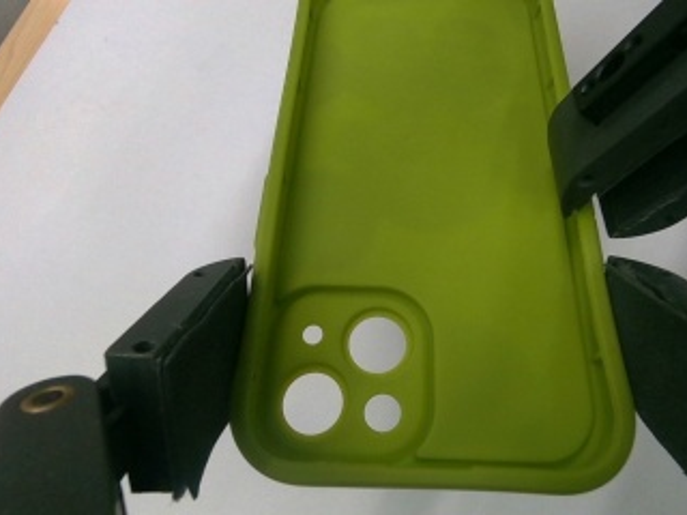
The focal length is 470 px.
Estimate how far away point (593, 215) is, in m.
0.094
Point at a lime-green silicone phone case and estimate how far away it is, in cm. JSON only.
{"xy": [415, 234], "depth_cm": 9.7}
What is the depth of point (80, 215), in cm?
27.9
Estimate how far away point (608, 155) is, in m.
0.090
